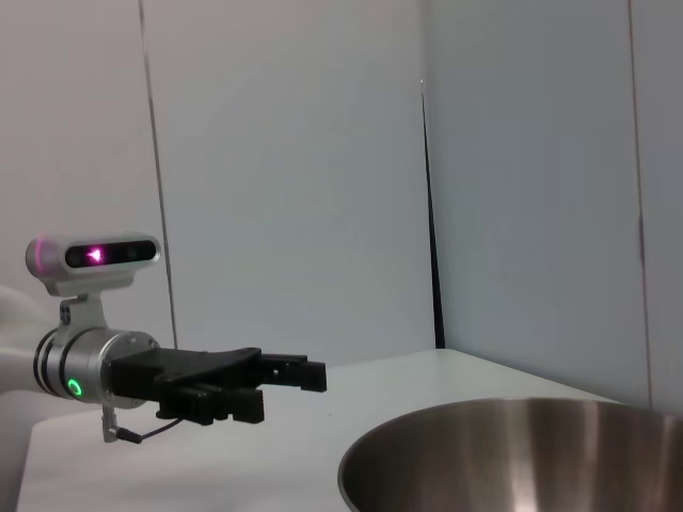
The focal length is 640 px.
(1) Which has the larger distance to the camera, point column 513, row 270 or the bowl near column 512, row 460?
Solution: point column 513, row 270
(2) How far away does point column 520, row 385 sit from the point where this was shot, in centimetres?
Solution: 83.2cm
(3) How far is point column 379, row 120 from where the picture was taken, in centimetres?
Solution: 99.8cm
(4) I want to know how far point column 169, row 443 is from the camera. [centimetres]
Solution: 72.4cm
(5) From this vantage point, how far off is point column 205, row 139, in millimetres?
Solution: 892mm
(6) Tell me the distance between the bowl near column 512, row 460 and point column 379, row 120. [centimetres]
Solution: 64.5cm
